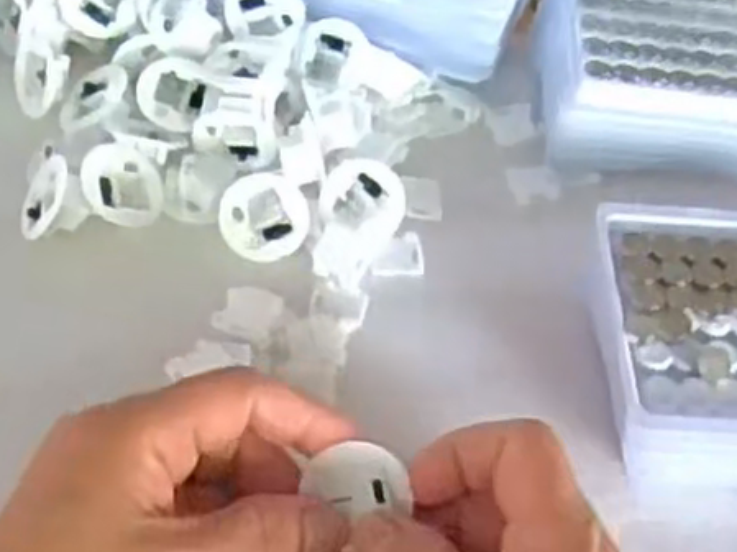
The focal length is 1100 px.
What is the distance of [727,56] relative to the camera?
1.531 ft

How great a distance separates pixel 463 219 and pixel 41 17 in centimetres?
19.4

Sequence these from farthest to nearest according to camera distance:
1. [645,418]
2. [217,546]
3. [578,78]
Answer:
[578,78]
[645,418]
[217,546]

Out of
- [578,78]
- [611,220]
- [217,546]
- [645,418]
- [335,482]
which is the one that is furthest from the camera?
[578,78]

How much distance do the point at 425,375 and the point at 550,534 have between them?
119mm

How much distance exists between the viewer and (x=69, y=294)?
16.58 inches

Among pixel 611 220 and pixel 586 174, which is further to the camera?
pixel 586 174

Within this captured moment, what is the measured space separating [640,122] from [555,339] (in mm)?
110

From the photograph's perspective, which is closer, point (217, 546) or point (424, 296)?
point (217, 546)

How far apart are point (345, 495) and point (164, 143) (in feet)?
0.574

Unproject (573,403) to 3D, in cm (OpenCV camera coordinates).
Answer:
(7.2, 4.5, 38.6)

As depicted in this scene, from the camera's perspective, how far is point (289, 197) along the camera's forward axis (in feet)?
1.357

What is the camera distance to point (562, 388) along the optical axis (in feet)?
1.279

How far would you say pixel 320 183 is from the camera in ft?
1.395

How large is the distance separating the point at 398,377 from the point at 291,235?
6.9cm

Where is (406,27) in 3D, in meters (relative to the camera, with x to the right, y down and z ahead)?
(0.016, -0.108, 0.482)

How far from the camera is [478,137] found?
18.61 inches

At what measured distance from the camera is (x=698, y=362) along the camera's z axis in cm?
36.3

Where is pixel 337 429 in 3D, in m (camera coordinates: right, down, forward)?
(-0.009, 0.044, 0.318)

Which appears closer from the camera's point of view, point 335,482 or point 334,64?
point 335,482

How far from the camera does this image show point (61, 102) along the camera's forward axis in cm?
44.6

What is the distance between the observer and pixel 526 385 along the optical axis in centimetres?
39.1

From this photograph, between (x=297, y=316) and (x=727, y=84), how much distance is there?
0.205 metres
